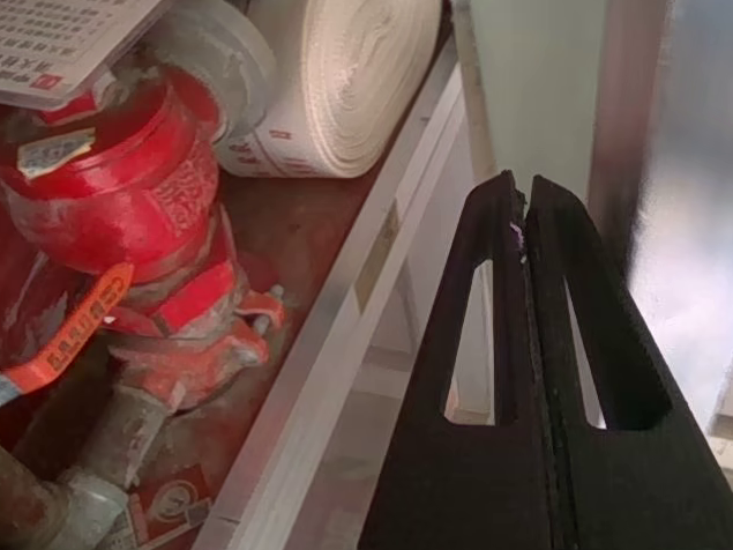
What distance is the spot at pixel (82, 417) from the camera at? 49.8 centimeters
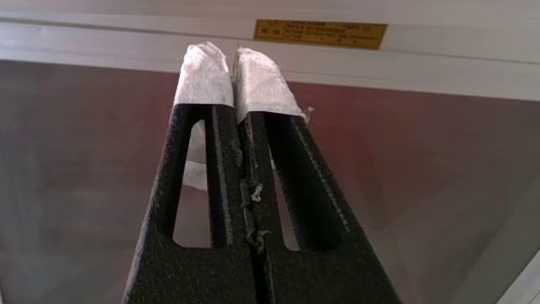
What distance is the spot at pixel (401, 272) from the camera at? 63.2 centimeters
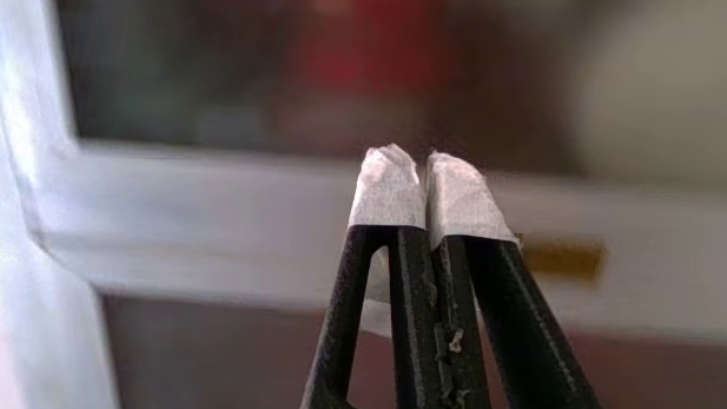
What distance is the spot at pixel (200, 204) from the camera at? 46.4 centimeters
